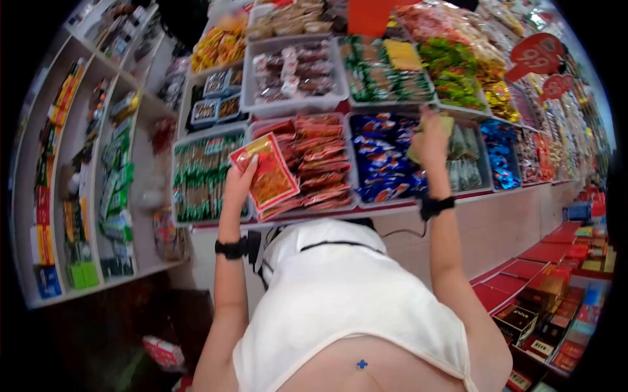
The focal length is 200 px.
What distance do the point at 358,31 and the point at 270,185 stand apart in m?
1.038

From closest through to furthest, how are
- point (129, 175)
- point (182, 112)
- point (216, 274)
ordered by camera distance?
point (216, 274), point (182, 112), point (129, 175)

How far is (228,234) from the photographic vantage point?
1.183 ft

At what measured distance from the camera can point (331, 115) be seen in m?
0.562

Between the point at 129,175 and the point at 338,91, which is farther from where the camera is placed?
the point at 129,175

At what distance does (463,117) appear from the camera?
565mm

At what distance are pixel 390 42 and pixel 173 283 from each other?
1.878m

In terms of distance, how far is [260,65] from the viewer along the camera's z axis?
0.521m

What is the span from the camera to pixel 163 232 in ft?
3.635

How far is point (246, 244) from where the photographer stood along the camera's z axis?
1.293ft

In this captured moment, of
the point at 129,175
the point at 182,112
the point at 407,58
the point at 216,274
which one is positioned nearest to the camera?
the point at 216,274

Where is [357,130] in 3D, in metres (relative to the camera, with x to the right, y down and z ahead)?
(0.129, -0.215, 0.577)

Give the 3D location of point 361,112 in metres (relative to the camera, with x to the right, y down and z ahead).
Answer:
(0.140, -0.273, 0.564)

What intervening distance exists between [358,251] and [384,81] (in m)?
0.482

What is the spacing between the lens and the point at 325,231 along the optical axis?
424 millimetres

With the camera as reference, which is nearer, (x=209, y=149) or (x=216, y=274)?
(x=216, y=274)

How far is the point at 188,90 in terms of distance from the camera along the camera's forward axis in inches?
22.46

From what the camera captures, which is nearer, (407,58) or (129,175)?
(407,58)

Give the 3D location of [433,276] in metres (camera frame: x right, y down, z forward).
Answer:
(0.237, 0.150, 0.334)

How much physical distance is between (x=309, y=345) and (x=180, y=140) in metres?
0.692

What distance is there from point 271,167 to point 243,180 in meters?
0.061

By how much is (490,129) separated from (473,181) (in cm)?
26.8

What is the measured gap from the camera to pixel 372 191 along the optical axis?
0.533 m
